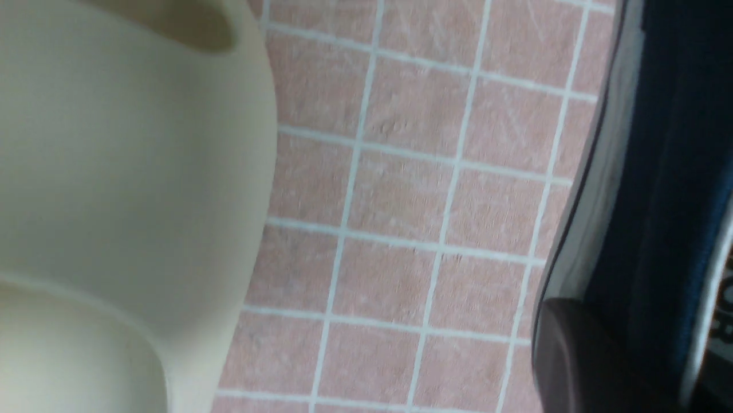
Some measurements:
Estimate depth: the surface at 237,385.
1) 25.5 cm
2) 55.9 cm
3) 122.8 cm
1) 25.5 cm
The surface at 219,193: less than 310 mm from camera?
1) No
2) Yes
2) Yes
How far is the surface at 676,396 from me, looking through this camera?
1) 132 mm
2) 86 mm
2) 86 mm
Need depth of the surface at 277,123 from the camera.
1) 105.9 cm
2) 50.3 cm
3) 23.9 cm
3) 23.9 cm
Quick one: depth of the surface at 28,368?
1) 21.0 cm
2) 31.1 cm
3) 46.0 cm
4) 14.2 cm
1) 21.0 cm
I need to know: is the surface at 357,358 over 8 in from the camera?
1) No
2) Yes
2) Yes
